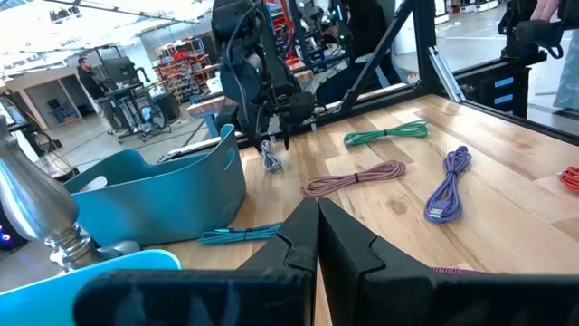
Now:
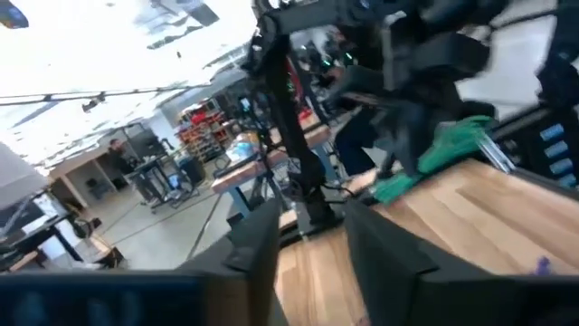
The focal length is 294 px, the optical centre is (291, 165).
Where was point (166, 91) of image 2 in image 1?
[149, 17]
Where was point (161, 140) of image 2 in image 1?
[137, 68]
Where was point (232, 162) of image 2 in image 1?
[212, 92]
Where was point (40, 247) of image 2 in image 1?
out of view
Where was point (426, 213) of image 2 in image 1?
[384, 126]
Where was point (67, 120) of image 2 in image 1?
[31, 28]
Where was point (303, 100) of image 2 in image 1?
[292, 49]
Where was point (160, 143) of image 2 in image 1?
[136, 71]
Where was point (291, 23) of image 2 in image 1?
moved
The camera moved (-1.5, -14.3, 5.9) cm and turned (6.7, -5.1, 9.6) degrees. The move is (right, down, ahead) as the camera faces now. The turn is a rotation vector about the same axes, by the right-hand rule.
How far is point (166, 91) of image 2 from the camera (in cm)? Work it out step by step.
Same point in image 1: (149, 17)
Lens distortion: small
With the camera's turn undone = (149, 17) rotated by (-6.7, 5.1, -9.6) degrees = (168, 84)
Disparity in y = 84 - 91 = -7 px, too small to triangulate
Estimated depth ≈ 515.6 cm
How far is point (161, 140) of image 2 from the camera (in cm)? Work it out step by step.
Same point in image 1: (137, 68)
Lens distortion: small
With the camera's turn undone = (137, 68) rotated by (-6.7, 5.1, -9.6) degrees = (162, 131)
Disparity in y = 131 - 140 = -9 px, too small to triangulate
Estimated depth ≈ 532.4 cm
